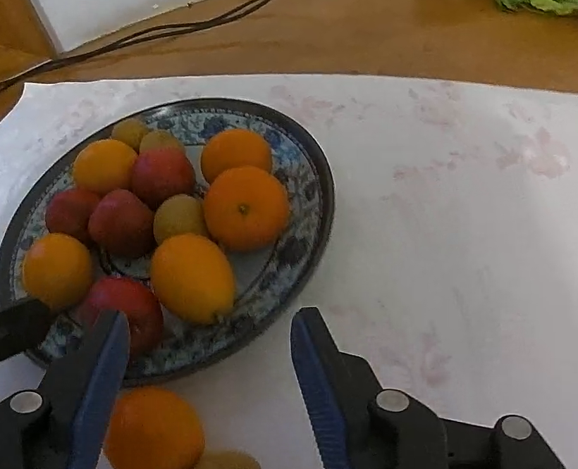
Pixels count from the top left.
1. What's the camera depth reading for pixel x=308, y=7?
37.8 cm
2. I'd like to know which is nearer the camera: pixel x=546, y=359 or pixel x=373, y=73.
pixel x=546, y=359
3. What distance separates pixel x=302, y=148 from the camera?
21.2 cm
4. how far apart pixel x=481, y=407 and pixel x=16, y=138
37.0 cm
